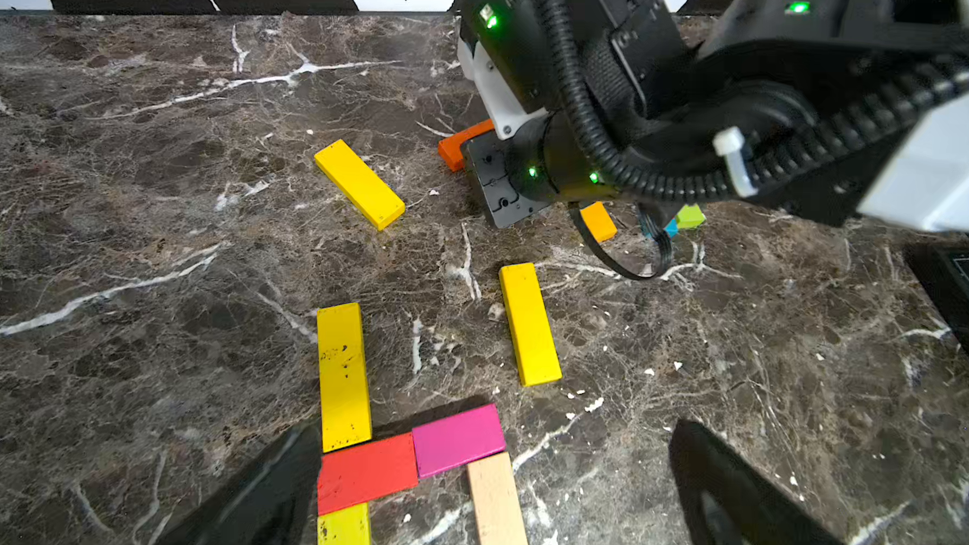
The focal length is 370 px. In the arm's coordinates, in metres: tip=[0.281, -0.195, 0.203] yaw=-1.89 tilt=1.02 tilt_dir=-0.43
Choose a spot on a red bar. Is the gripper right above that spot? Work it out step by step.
Red bar: pixel (370, 470)
Going straight down, the gripper lands at: (442, 455)
Error right in the image ≈ -0.046 m
Error up in the image ≈ -0.008 m
Image right, in the arm's axes = (cos(yaw), sin(yaw)) = (cos(-1.89), sin(-1.89)) = (-0.314, -0.949)
Image up, in the arm's axes = (-sin(yaw), cos(yaw)) = (0.949, -0.314)
Move = error right × image right + error up × image up = -0.046 × (-0.314, -0.949) + (-0.008) × (0.949, -0.314) = (0.007, 0.046) m
New position = tip + move = (0.281, -0.195) + (0.007, 0.046) = (0.288, -0.149) m
Distance to move = √(0.007² + 0.046²) = 0.047 m
Lined up (within 0.02 m)? 0.047 ≥ 0.02, so no
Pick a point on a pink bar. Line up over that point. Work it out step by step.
Pink bar: pixel (460, 438)
Going straight down, the gripper lands at: (442, 455)
Error right in the image ≈ 0.011 m
Error up in the image ≈ 0.009 m
Image right, in the arm's axes = (cos(yaw), sin(yaw)) = (cos(-1.89), sin(-1.89)) = (-0.314, -0.949)
Image up, in the arm's axes = (-sin(yaw), cos(yaw)) = (0.949, -0.314)
Move = error right × image right + error up × image up = 0.011 × (-0.314, -0.949) + 0.009 × (0.949, -0.314) = (0.005, -0.013) m
New position = tip + move = (0.281, -0.195) + (0.005, -0.013) = (0.286, -0.208) m
Distance to move = √(0.005² + (-0.013)²) = 0.014 m
Lined up before the move (within 0.02 m)? 0.014 < 0.02, so yes
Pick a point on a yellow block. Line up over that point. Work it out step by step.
Yellow block: pixel (344, 167)
Going straight down, the gripper lands at: (442, 455)
Error right in the image ≈ -0.103 m
Error up in the image ≈ 0.212 m
Image right, in the arm's axes = (cos(yaw), sin(yaw)) = (cos(-1.89), sin(-1.89)) = (-0.314, -0.949)
Image up, in the arm's axes = (-sin(yaw), cos(yaw)) = (0.949, -0.314)
Move = error right × image right + error up × image up = -0.103 × (-0.314, -0.949) + 0.212 × (0.949, -0.314) = (0.234, 0.031) m
New position = tip + move = (0.281, -0.195) + (0.234, 0.031) = (0.515, -0.164) m
Distance to move = √(0.234² + 0.031²) = 0.236 m
Lined up before the move (within 0.02 m)? 0.236 ≥ 0.02, so no
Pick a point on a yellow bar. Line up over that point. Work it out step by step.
Yellow bar: pixel (341, 344)
Going straight down, the gripper lands at: (442, 455)
Error right in the image ≈ -0.077 m
Error up in the image ≈ 0.065 m
Image right, in the arm's axes = (cos(yaw), sin(yaw)) = (cos(-1.89), sin(-1.89)) = (-0.314, -0.949)
Image up, in the arm's axes = (-sin(yaw), cos(yaw)) = (0.949, -0.314)
Move = error right × image right + error up × image up = -0.077 × (-0.314, -0.949) + 0.065 × (0.949, -0.314) = (0.086, 0.053) m
New position = tip + move = (0.281, -0.195) + (0.086, 0.053) = (0.367, -0.142) m
Distance to move = √(0.086² + 0.053²) = 0.101 m
Lined up before the move (within 0.02 m)? 0.101 ≥ 0.02, so no
